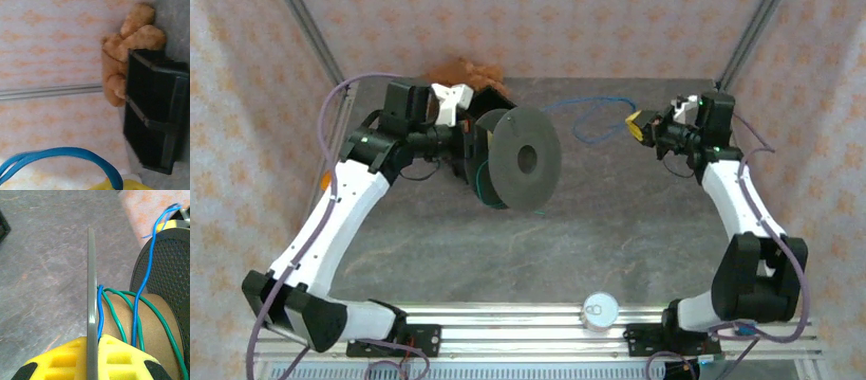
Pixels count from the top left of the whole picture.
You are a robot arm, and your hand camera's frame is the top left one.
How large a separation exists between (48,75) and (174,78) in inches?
22.19

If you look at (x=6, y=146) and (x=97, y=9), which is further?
(x=6, y=146)

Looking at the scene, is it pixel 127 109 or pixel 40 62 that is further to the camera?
pixel 40 62

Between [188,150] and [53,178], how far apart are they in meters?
0.579

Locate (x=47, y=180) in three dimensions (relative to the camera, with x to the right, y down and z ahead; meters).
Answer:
(-0.181, 0.323, 0.844)

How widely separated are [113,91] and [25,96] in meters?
0.440

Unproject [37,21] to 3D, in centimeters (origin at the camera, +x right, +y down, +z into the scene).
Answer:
(-13.7, -17.7, 56.6)

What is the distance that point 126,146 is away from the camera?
84.3cm

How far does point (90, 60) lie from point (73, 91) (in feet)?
0.737

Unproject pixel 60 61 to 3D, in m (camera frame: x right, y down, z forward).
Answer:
(-0.112, -0.111, 0.760)

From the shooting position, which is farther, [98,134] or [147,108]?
[98,134]

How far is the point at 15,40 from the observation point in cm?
62.5

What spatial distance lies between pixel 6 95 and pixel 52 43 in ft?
1.208

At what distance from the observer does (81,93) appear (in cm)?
97.9

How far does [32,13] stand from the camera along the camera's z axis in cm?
53.7

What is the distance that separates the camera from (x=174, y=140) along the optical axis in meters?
0.431

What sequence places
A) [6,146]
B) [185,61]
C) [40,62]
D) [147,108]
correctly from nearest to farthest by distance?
1. [185,61]
2. [147,108]
3. [40,62]
4. [6,146]

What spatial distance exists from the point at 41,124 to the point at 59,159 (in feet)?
0.513

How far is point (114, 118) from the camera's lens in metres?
0.969

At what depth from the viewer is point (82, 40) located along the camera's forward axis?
0.662m

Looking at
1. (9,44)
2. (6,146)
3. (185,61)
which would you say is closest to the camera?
(185,61)

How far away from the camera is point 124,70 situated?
56.9cm

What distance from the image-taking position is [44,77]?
0.856m
